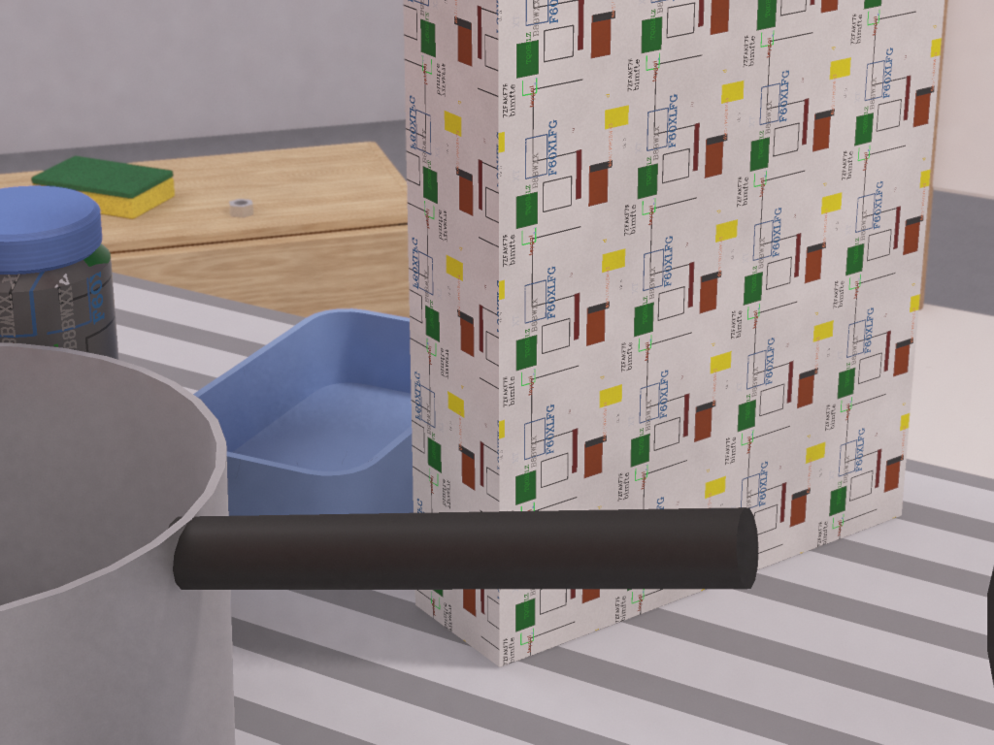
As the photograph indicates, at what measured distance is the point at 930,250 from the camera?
3573mm

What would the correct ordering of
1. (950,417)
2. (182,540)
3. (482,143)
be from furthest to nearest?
(950,417)
(482,143)
(182,540)

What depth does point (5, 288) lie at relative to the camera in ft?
2.460

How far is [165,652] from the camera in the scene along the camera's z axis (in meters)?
0.623

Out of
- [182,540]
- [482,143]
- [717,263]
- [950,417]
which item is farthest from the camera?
[950,417]

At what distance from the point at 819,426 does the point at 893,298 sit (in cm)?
5.7

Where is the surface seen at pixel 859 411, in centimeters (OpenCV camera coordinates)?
(14.2, 1.5, 83.3)

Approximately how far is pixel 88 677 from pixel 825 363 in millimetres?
332

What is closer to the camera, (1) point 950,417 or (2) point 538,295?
(2) point 538,295

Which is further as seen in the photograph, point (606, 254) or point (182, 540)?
point (606, 254)

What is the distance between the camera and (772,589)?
2.677ft

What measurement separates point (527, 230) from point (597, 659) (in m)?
0.166

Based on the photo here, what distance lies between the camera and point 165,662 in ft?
2.049

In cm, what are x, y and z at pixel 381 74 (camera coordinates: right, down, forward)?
(-22.7, -59.0, 421.5)

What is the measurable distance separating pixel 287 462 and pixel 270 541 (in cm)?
30.6

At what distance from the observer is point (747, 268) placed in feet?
2.527

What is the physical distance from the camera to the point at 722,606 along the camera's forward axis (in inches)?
31.65

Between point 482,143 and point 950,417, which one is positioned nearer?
point 482,143

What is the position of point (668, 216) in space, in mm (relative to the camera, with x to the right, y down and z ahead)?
(59, -54, 739)

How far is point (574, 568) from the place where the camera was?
571 millimetres

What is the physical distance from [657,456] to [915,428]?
3.687ft

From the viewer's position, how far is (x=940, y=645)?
2.552 feet

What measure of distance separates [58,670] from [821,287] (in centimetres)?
33.8
